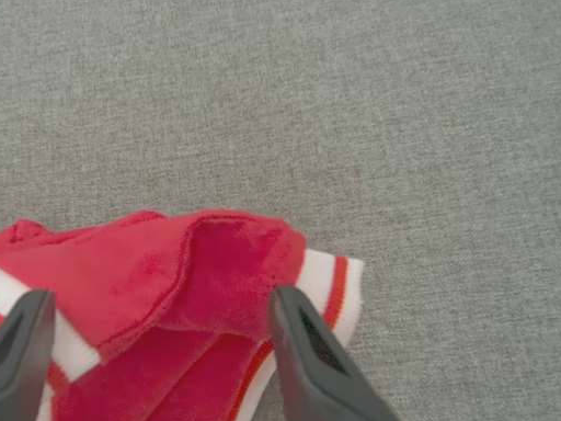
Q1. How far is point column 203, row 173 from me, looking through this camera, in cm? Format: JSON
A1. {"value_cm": 19.5}

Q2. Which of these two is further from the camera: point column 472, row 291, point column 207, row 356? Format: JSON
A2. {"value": "point column 472, row 291"}

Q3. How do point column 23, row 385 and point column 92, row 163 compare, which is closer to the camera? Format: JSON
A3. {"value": "point column 23, row 385"}

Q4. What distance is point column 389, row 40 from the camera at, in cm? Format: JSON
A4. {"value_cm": 21.9}

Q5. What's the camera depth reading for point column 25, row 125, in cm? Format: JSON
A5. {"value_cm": 20.3}

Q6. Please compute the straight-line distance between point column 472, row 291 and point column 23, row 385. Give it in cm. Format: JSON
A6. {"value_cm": 14.2}

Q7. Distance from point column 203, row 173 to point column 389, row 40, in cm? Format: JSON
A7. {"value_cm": 8.6}

